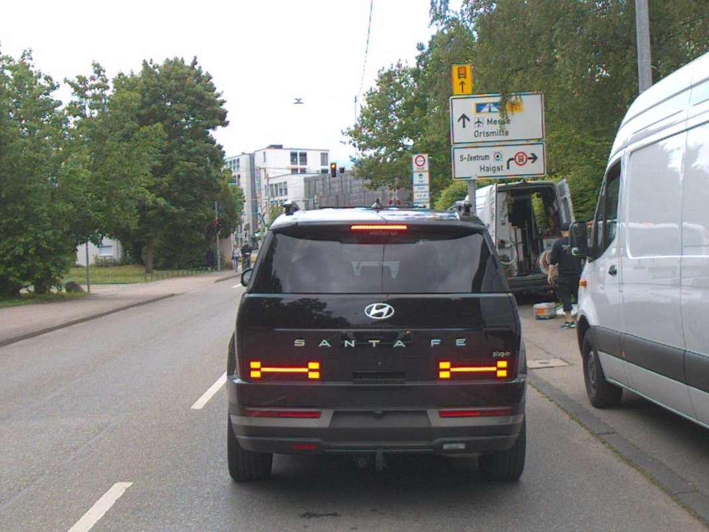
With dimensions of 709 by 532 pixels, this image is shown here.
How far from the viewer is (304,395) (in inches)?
235

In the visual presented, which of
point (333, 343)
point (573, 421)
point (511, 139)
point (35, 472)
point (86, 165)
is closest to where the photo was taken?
point (333, 343)

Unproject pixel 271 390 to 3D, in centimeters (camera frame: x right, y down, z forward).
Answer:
(-47, 67, 607)

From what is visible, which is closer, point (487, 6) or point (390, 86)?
point (487, 6)

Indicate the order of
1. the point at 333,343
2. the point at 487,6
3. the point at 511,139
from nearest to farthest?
the point at 333,343
the point at 511,139
the point at 487,6

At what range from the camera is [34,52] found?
31843mm

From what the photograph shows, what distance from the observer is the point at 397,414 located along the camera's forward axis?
6029 mm

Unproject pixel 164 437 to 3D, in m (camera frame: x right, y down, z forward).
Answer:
(-1.51, 1.30, 8.55)

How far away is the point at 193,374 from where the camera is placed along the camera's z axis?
12.7 meters

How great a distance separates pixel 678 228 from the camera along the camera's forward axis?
7.02 m

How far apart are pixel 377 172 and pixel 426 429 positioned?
59.7m

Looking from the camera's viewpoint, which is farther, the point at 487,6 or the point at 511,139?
the point at 487,6

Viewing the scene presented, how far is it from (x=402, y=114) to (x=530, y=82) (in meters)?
37.6

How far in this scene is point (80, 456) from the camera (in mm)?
7934

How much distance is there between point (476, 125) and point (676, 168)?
16.0 meters

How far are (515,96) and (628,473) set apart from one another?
1648cm

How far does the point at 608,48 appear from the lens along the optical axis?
19613 mm

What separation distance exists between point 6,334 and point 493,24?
13.0 meters

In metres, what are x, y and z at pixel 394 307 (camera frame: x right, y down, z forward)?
(0.22, 0.22, 5.88)

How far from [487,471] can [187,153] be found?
176 ft

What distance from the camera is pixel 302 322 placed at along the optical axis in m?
6.03

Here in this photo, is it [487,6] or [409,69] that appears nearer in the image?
[487,6]

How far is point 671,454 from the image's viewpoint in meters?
7.46
